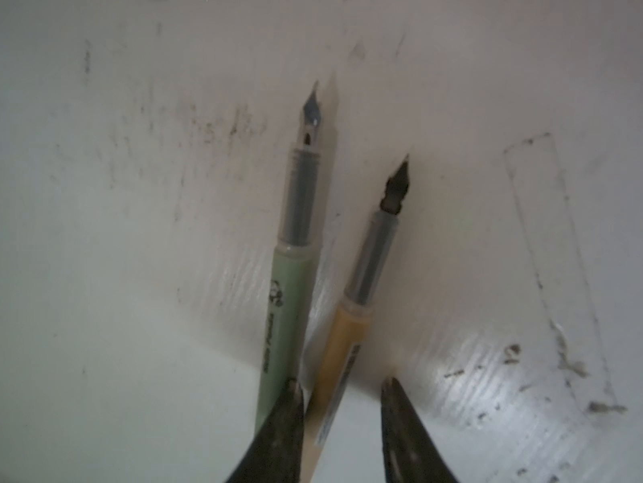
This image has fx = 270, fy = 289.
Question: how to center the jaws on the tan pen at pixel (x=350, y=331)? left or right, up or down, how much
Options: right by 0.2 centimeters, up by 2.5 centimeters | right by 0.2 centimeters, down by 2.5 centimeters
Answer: right by 0.2 centimeters, up by 2.5 centimeters

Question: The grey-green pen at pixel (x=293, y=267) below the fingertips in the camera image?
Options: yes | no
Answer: no

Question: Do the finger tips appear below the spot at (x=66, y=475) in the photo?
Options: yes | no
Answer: no

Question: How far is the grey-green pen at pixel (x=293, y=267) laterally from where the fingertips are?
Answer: Left by 1.6 centimeters

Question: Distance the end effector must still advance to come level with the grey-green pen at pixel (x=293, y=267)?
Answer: 1.0 centimeters

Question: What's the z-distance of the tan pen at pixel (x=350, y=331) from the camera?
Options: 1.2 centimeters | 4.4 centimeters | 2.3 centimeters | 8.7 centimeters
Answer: 8.7 centimeters

